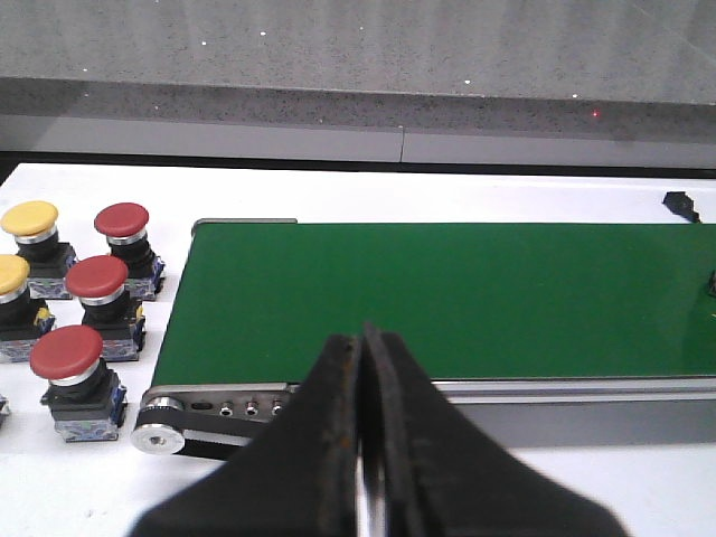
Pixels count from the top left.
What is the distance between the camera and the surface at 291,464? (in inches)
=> It's 2.6 inches away.
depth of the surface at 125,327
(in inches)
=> Estimated at 15.0 inches.
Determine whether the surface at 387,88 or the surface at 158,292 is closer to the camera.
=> That would be the surface at 158,292.
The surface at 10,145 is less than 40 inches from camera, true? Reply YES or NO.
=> YES
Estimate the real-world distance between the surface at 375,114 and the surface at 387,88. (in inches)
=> Roughly 1.1 inches in a straight line.
